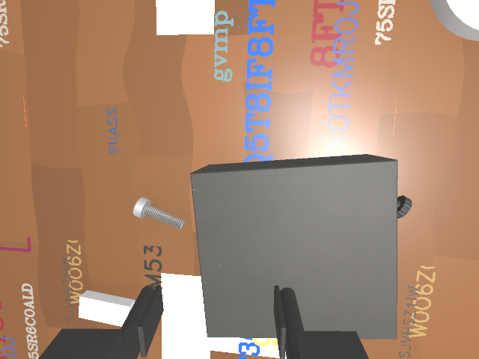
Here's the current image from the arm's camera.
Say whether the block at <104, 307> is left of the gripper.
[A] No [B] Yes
B

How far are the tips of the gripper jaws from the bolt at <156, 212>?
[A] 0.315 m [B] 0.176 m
B

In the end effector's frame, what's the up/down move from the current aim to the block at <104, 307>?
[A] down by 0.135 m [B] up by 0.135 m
A

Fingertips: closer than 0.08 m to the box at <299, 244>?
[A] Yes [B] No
B

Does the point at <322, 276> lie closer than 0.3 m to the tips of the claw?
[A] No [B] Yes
B

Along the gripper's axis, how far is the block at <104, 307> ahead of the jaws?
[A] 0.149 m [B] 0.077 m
A

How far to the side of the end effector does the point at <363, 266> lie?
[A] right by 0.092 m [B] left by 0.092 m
A

